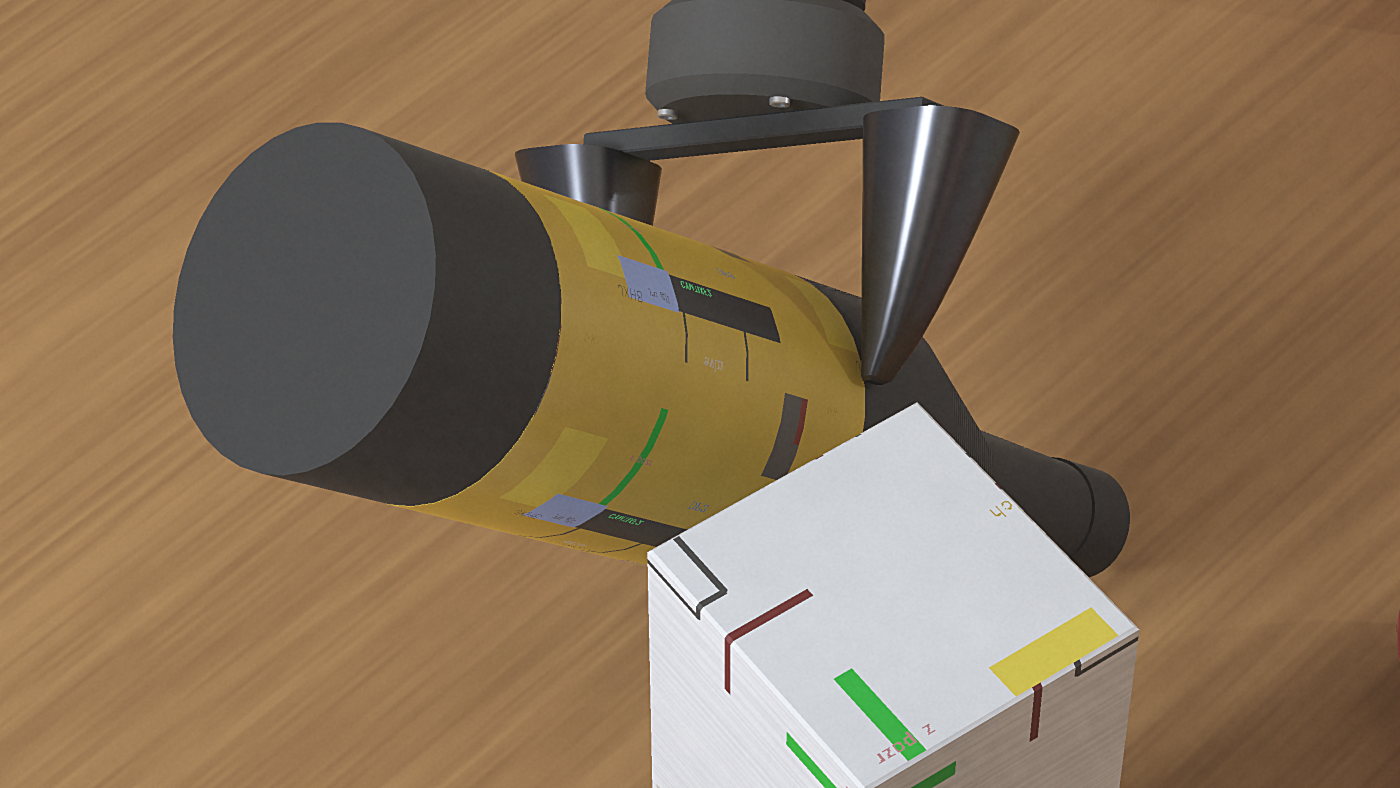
**Camera-wise, the surface at (891,428) or the surface at (1333,760), which is closer? Answer in a sentence.**
Depth-wise, of the surface at (891,428) and the surface at (1333,760), the nearer is the surface at (891,428).

**Camera-wise, the surface at (1222,480) or the surface at (656,698), which is closer? Answer in a sentence.**
Depth-wise, of the surface at (1222,480) and the surface at (656,698), the nearer is the surface at (656,698).

**Camera-wise, the surface at (642,185) or the surface at (841,708), which is closer? Answer in a sentence.**
Depth-wise, of the surface at (642,185) and the surface at (841,708), the nearer is the surface at (841,708).

**Camera-wise, the surface at (93,500) or the bottle at (537,356), which is closer? Answer in a sentence.**
Depth-wise, of the surface at (93,500) and the bottle at (537,356), the nearer is the bottle at (537,356).

